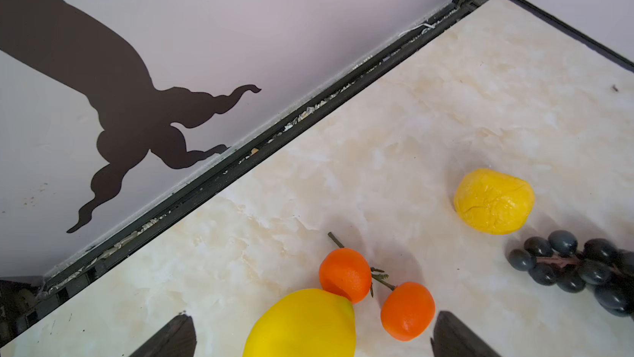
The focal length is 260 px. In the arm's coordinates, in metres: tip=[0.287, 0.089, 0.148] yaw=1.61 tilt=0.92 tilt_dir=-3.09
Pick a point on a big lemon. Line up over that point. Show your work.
Big lemon: pixel (297, 351)
Where the gripper would land: (313, 323)
Gap right in the picture: about -0.011 m
Gap up in the picture: about -0.015 m
Picture right, in the arm's axes = (cos(yaw), sin(yaw)) = (cos(1.61), sin(1.61)) = (-0.039, 0.999)
Picture up, in the arm's axes = (-sin(yaw), cos(yaw)) = (-0.999, -0.039)
Move = gap right * picture right + gap up * picture up = -0.011 * (-0.039, 0.999) + (-0.015) * (-0.999, -0.039) = (0.015, -0.010) m
Target = tip + move = (0.287, 0.089) + (0.015, -0.010) = (0.302, 0.079) m
Distance to move = sqrt(0.015^2 + (-0.010)^2) = 0.018 m
Lined up before the move (within 0.02 m)? 0.018 < 0.02, so yes
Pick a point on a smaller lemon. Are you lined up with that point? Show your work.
Smaller lemon: pixel (493, 201)
Where the gripper would land: (313, 323)
Gap right in the picture: about 0.147 m
Gap up in the picture: about 0.081 m
Picture right, in the arm's axes = (cos(yaw), sin(yaw)) = (cos(1.61), sin(1.61)) = (-0.039, 0.999)
Picture up, in the arm's axes = (-sin(yaw), cos(yaw)) = (-0.999, -0.039)
Move = gap right * picture right + gap up * picture up = 0.147 * (-0.039, 0.999) + 0.081 * (-0.999, -0.039) = (-0.087, 0.144) m
Target = tip + move = (0.287, 0.089) + (-0.087, 0.144) = (0.200, 0.233) m
Distance to move = sqrt((-0.087)^2 + 0.144^2) = 0.168 m
Lined up (within 0.02 m)? 0.168 >= 0.02, so no
